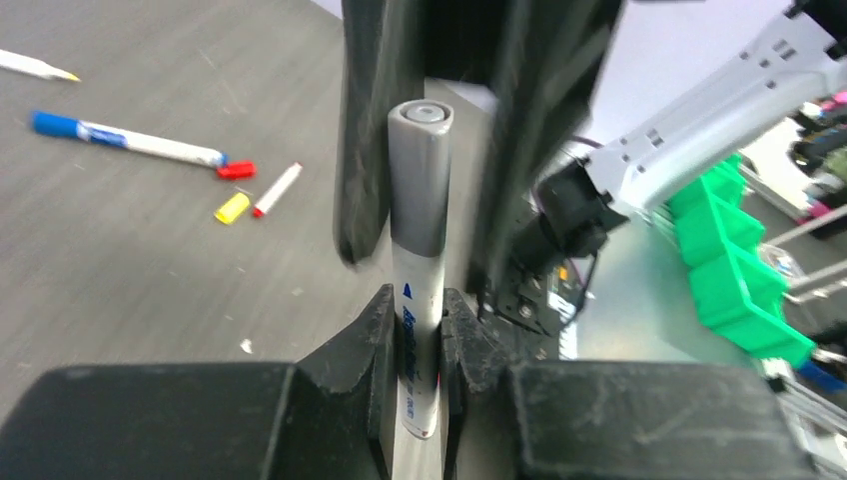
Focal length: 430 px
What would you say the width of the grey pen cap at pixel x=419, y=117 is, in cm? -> Approx. 1.1 cm.
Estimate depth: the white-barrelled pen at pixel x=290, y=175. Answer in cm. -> Approx. 43.8 cm.
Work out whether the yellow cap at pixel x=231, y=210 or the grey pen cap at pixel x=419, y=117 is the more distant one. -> The yellow cap.
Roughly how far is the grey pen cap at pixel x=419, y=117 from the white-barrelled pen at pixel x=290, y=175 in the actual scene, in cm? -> Approx. 38.8 cm.
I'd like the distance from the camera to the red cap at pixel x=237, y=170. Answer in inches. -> Approx. 15.9 in.
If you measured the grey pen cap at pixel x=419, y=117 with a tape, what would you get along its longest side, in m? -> Approx. 0.031 m.
